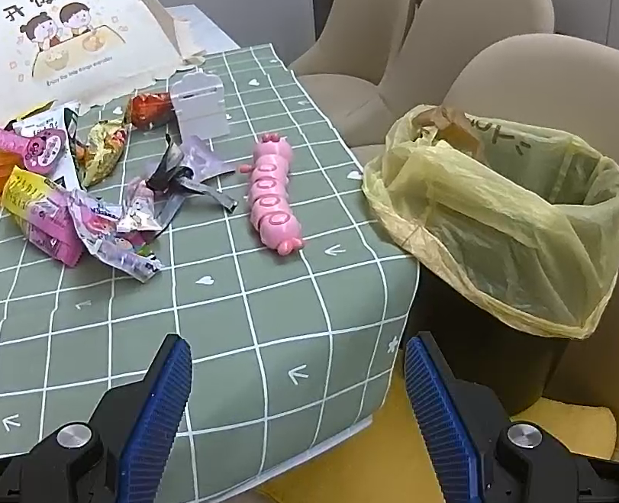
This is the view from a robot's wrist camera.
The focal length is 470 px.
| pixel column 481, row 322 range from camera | 40.4 centimeters |
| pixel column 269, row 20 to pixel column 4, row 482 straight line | 238.4 centimeters |
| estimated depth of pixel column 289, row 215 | 36.0 centimeters |
